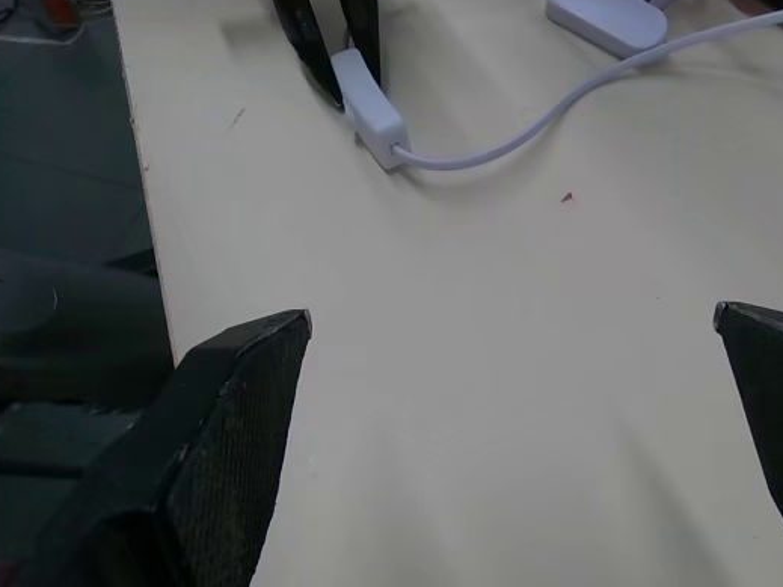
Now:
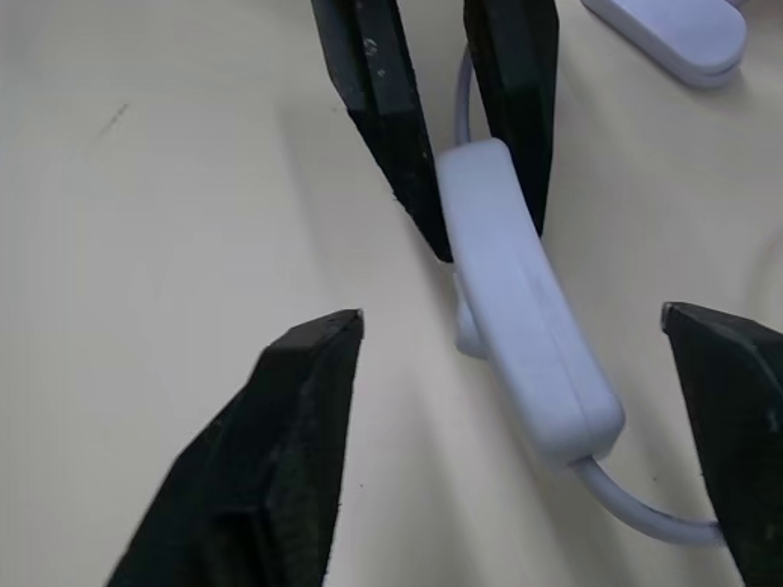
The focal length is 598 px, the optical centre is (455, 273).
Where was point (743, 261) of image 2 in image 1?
[690, 164]
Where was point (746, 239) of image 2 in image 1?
[689, 150]
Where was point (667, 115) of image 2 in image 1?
[622, 82]
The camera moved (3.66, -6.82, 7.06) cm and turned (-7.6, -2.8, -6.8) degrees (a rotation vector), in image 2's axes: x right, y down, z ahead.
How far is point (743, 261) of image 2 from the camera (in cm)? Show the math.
In image 1: (690, 164)
Lens distortion: small
With the camera's turn undone = (690, 164) rotated by (7.6, 2.8, 6.8) degrees = (749, 109)
Shift in y = 109 - 261 = -152 px
Pixels from centre = 109 - 273 = -164 px
Depth = (focal length * move down - pixels from centre * move ahead) / shift = (598 * (-6.82) - (-164) * 7.06) / (-152) = (-4078.36 - (-1157.84)) / (-152) = -2920.52 / (-152) = 19.2 cm
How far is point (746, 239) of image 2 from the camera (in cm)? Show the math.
In image 1: (689, 150)
Lens distortion: small
With the camera's turn undone = (689, 150) rotated by (7.6, 2.8, 6.8) degrees = (751, 94)
Shift in y = 94 - 239 = -145 px
Pixels from centre = 94 - 273 = -179 px
Depth = (focal length * move down - pixels from centre * move ahead) / shift = (598 * (-6.82) - (-179) * 7.06) / (-145) = (-4078.36 - (-1263.74)) / (-145) = -2814.62 / (-145) = 19.4 cm
